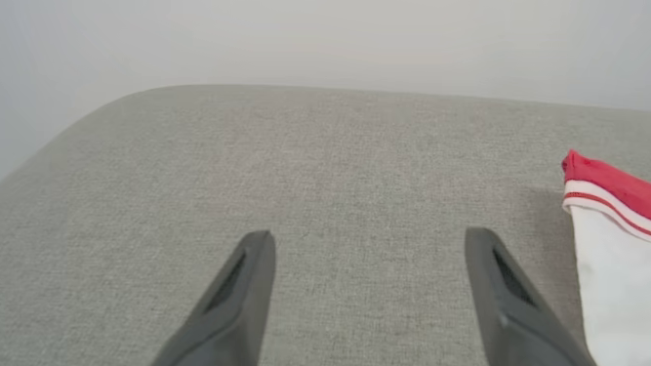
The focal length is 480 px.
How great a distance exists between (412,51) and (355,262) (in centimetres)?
42.1

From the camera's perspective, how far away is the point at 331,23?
0.608 m

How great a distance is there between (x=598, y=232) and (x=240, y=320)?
0.209 meters

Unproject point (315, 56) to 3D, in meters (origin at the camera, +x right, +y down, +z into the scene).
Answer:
(-0.012, -0.170, 0.637)

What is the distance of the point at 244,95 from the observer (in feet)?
1.593

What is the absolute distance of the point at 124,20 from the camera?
65.1cm

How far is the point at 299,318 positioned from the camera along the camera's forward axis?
0.238 metres

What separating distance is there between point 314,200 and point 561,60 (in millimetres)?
450

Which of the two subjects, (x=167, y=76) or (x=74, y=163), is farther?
(x=167, y=76)

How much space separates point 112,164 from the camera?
377 mm

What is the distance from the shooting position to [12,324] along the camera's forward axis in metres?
0.252

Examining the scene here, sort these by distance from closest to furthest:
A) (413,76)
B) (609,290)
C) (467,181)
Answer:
1. (609,290)
2. (467,181)
3. (413,76)

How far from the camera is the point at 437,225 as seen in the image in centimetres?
28.2

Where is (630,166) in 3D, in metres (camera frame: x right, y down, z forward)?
(0.217, -0.012, 0.317)

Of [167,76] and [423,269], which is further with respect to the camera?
[167,76]

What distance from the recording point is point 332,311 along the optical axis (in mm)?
240

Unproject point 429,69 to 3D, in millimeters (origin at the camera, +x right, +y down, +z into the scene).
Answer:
(140, -152, 622)

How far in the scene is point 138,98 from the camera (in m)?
0.489

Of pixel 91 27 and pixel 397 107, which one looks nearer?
pixel 397 107

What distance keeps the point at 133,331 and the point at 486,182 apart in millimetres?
226

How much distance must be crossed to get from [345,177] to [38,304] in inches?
7.42

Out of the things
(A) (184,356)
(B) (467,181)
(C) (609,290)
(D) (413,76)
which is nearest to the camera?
(A) (184,356)

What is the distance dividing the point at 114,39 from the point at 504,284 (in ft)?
2.294
